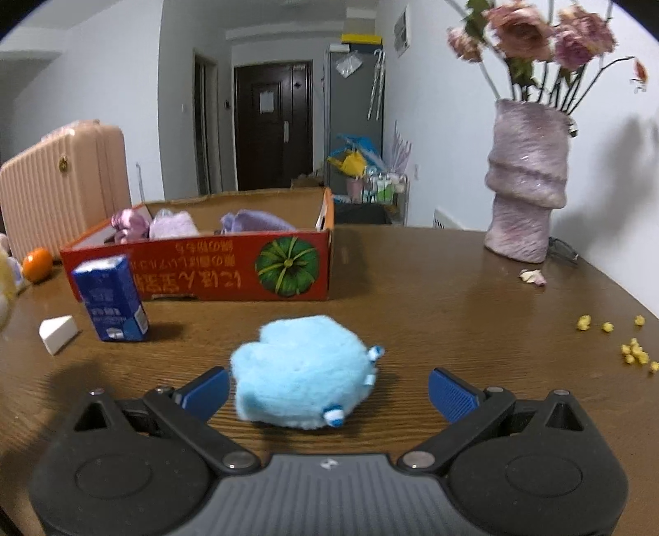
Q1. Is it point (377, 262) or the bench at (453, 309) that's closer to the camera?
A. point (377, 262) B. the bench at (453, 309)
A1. B

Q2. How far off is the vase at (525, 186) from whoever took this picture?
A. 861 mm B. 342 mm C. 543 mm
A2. B

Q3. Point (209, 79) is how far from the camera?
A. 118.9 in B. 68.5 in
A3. A

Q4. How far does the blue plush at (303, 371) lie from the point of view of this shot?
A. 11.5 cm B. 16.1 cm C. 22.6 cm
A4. B

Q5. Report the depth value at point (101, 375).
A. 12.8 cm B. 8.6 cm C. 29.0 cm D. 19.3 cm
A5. D

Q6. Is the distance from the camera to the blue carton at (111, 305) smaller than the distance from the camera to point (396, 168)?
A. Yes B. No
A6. A

